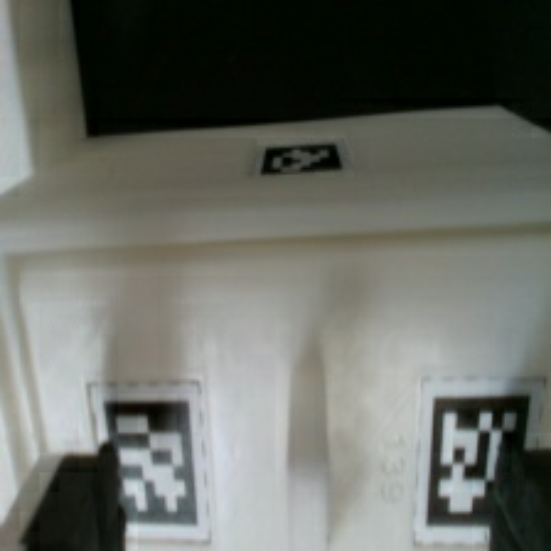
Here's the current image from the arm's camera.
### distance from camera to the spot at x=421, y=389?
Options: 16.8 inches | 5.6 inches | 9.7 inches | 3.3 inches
3.3 inches

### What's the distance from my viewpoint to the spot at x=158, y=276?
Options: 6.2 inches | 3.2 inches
3.2 inches

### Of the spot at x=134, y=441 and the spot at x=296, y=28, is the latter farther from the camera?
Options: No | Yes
Yes

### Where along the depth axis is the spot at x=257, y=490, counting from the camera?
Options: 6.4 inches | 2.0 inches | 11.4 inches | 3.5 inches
3.5 inches

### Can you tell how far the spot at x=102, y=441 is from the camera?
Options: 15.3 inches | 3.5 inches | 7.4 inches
3.5 inches

